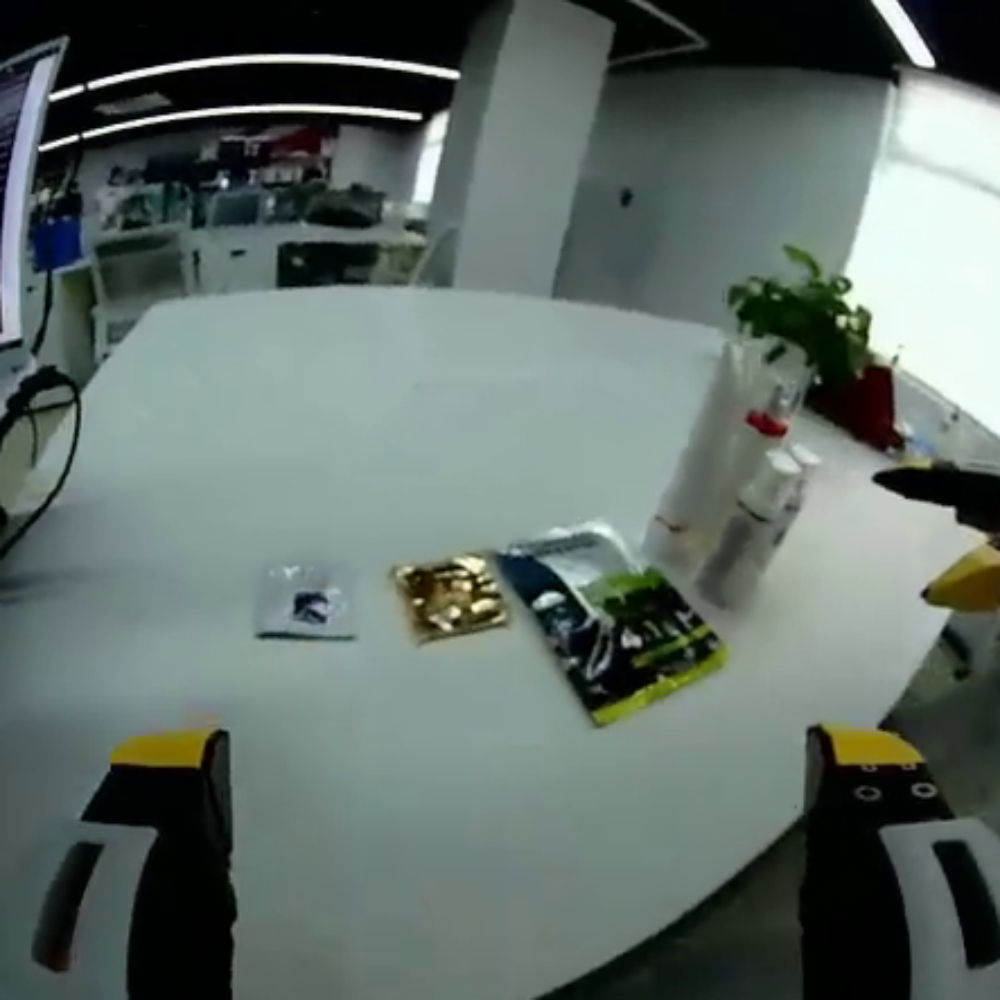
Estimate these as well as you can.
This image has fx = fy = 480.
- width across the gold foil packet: 64 millimeters.
